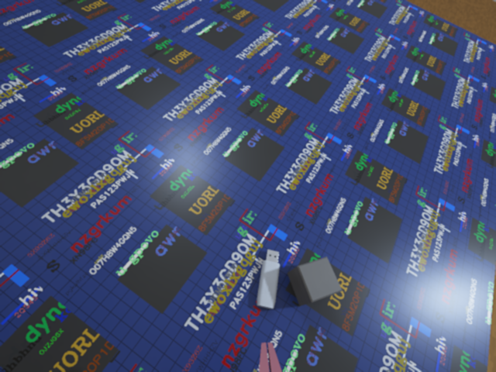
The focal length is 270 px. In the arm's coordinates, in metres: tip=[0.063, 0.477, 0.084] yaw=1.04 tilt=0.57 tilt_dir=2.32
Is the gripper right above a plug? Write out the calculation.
Plug: pixel (268, 280)
Spot straight below the gripper: (240, 343)
Offset right in the picture ≈ 0.025 m
Offset up in the picture ≈ 0.052 m
Picture right, in the arm's axes = (cos(yaw), sin(yaw)) = (cos(1.04), sin(1.04)) = (0.506, 0.862)
Picture up, in the arm's axes = (-sin(yaw), cos(yaw)) = (-0.862, 0.506)
Move = offset right × picture right + offset up × picture up = 0.025 × (0.506, 0.862) + 0.052 × (-0.862, 0.506) = (-0.032, 0.048) m
Goal = tip + move = (0.063, 0.477) + (-0.032, 0.048) = (0.031, 0.525) m
Length of the move = √((-0.032)² + 0.048²) = 0.058 m
Lined up (within 0.02 m)? 0.058 ≥ 0.02, so no
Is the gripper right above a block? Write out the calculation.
Block: pixel (314, 281)
Spot straight below the gripper: (240, 343)
Offset right in the picture ≈ 0.061 m
Offset up in the picture ≈ 0.048 m
Picture right, in the arm's axes = (cos(yaw), sin(yaw)) = (cos(1.04), sin(1.04)) = (0.506, 0.862)
Picture up, in the arm's axes = (-sin(yaw), cos(yaw)) = (-0.862, 0.506)
Move = offset right × picture right + offset up × picture up = 0.061 × (0.506, 0.862) + 0.048 × (-0.862, 0.506) = (-0.011, 0.077) m
Goal = tip + move = (0.063, 0.477) + (-0.011, 0.077) = (0.052, 0.554) m
Length of the move = √((-0.011)² + 0.077²) = 0.078 m
Lined up (within 0.02 m)? 0.078 ≥ 0.02, so no
